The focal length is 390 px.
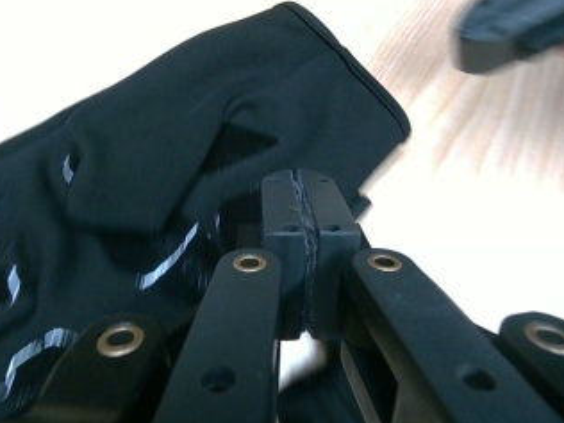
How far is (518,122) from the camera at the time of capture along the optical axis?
198mm

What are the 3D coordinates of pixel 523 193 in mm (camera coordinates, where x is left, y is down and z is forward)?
(-111, -8, 181)

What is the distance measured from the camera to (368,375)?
7.3 cm

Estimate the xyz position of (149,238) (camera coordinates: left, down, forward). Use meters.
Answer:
(0.044, 0.009, 0.125)

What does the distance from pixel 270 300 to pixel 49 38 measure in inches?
6.13

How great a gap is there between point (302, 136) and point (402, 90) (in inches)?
2.46

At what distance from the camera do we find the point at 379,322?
6.5 centimetres

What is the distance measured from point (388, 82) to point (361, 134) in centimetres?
3.7

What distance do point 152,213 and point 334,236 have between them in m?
0.07

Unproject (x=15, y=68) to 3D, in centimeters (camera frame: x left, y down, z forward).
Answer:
(10.4, -5.6, 14.6)

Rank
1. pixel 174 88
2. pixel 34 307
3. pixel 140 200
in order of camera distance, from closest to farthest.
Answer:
pixel 34 307 < pixel 140 200 < pixel 174 88

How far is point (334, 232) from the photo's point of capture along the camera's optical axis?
0.272 feet

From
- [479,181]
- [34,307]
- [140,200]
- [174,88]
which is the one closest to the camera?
[34,307]

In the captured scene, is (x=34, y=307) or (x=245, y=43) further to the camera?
(x=245, y=43)

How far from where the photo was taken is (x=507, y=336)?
2.37 inches

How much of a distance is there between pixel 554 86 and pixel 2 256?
0.27 meters

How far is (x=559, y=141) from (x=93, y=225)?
0.718ft

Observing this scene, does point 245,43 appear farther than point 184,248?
Yes

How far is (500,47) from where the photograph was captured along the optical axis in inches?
5.09

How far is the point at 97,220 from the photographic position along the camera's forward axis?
12.2 cm

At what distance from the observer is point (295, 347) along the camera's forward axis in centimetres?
12.0

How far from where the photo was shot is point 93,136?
0.447ft

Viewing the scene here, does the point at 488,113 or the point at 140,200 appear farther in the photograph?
the point at 488,113
